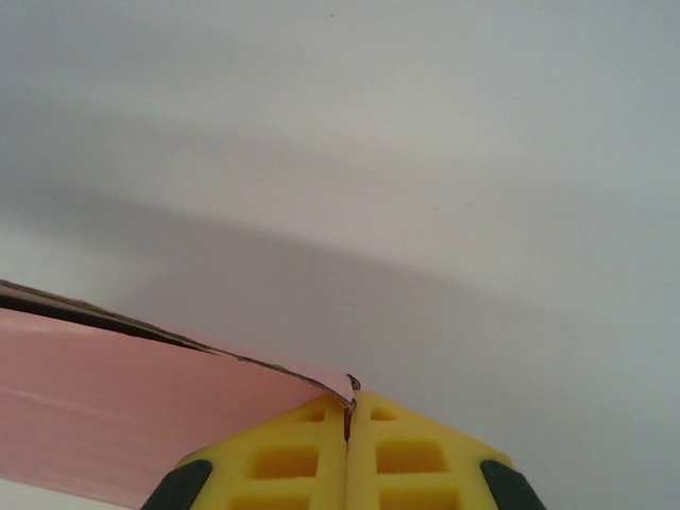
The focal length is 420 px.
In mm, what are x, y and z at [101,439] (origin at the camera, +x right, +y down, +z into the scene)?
(-77, 59, 132)

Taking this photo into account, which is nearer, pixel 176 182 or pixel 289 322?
pixel 289 322

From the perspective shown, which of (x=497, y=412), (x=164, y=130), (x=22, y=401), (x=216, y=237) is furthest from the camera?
(x=164, y=130)

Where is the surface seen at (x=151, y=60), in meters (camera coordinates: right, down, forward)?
(-0.142, -0.145, 0.306)

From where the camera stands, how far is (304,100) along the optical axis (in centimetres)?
28.9

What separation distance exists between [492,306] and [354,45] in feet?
0.724

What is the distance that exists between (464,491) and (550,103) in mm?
301

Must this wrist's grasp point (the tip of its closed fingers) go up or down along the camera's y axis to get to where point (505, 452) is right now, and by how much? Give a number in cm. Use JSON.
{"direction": "down", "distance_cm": 5.6}

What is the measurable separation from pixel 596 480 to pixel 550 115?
22.4 centimetres

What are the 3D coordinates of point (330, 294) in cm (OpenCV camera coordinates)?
(-0.6, 2.2, 22.4)

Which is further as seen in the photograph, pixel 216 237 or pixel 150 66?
pixel 150 66

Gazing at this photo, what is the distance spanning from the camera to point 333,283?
0.227 meters

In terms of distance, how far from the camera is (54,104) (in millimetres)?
284

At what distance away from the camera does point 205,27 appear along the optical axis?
323mm

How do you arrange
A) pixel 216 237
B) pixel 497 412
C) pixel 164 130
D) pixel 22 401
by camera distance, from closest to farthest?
pixel 22 401 → pixel 497 412 → pixel 216 237 → pixel 164 130

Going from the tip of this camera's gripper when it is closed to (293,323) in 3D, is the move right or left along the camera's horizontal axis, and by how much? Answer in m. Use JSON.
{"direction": "left", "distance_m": 0.026}

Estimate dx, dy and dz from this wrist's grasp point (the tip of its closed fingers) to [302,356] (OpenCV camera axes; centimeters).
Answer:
(-2.1, 1.6, 11.5)

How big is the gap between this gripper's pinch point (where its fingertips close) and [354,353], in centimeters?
11.8

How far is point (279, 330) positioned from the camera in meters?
0.215

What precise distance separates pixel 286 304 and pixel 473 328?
0.099 metres

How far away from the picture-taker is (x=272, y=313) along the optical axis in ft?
0.718

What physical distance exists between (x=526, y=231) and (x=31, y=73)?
1.173 feet

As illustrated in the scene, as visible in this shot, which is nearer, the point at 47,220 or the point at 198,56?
the point at 47,220

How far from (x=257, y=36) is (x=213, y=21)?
0.041m

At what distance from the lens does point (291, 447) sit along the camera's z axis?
7.1 cm

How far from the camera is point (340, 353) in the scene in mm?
210

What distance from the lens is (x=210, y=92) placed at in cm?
29.1
